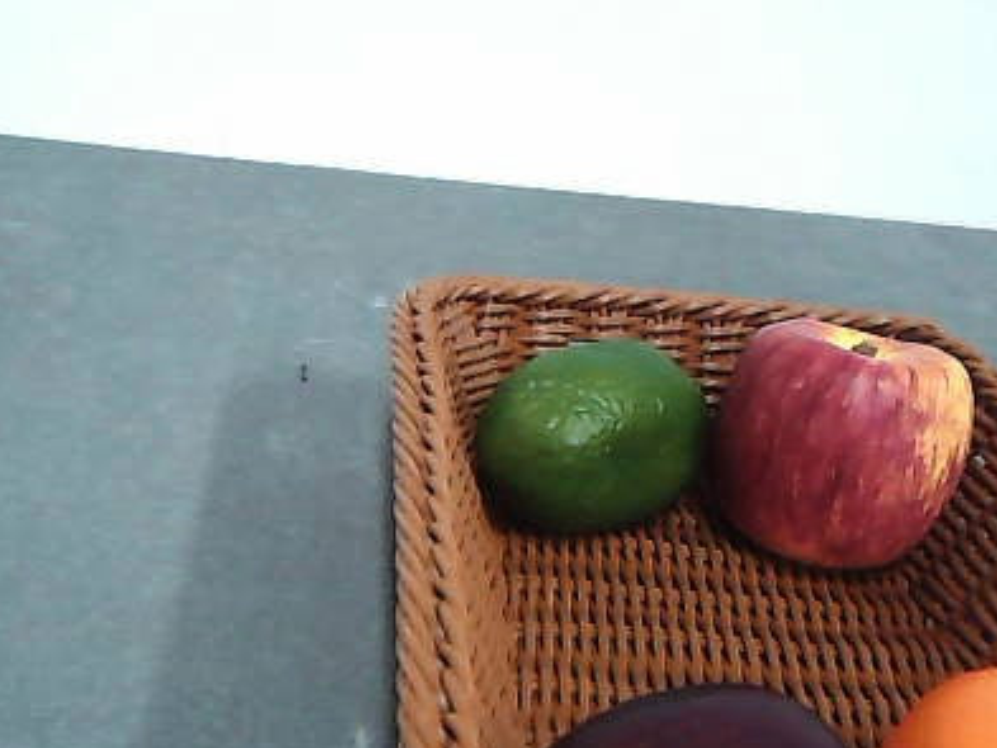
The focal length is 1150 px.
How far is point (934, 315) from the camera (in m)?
0.60
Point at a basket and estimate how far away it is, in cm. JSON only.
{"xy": [526, 632], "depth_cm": 32.2}
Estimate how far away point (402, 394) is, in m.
0.32
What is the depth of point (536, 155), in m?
0.72
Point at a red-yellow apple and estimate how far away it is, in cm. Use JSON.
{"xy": [843, 424], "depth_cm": 32.4}
